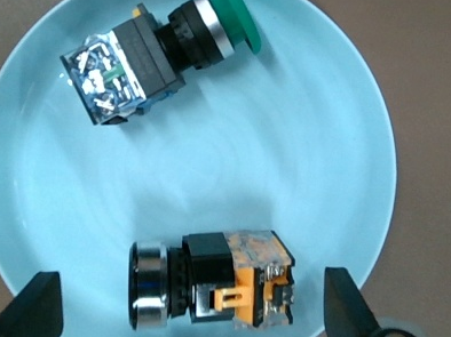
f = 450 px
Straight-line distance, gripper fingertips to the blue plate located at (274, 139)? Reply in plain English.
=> Straight-line range from the fingertips to the blue plate located at (274, 139): 7.4 centimeters.
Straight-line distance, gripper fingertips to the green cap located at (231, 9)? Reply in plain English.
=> Straight-line range from the fingertips to the green cap located at (231, 9): 10.8 centimeters.
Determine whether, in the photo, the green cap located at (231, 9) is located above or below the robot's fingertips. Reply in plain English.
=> The green cap located at (231, 9) appears above the robot's fingertips in the photo.
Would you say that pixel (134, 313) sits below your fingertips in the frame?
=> Yes.
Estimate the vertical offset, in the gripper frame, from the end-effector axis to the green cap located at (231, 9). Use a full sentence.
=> The up/down offset of the green cap located at (231, 9) from the tool axis, in gripper coordinates, is 10.3 centimeters up.
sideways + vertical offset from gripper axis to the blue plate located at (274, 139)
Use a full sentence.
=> To center the blue plate located at (274, 139) on the tool axis, the gripper moves 3.4 centimeters to the right and 4.5 centimeters up.
